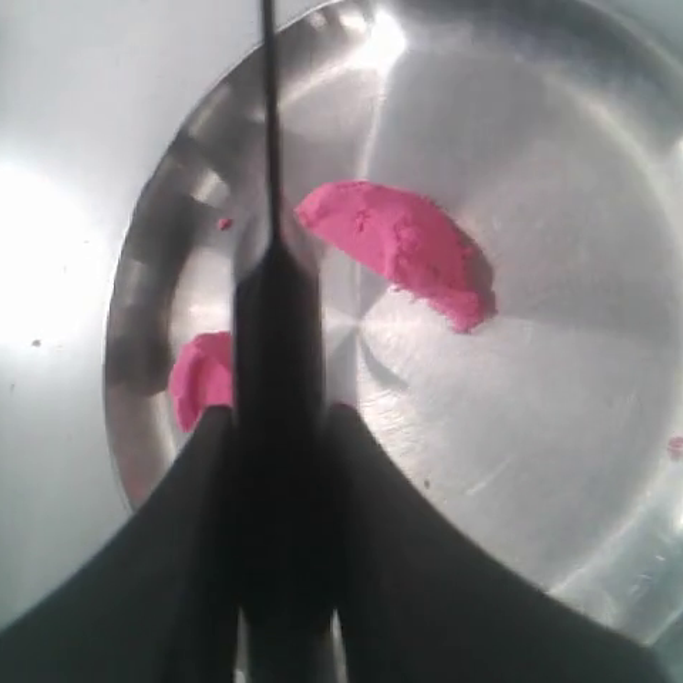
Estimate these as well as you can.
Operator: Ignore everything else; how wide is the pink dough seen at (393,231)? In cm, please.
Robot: Around 3.4 cm, I'd say.
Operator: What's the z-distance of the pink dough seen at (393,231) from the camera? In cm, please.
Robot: 24.7 cm, roughly.
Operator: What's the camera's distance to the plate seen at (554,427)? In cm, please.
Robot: That's 21.2 cm.
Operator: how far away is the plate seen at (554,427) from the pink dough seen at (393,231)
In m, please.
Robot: Roughly 0.083 m.
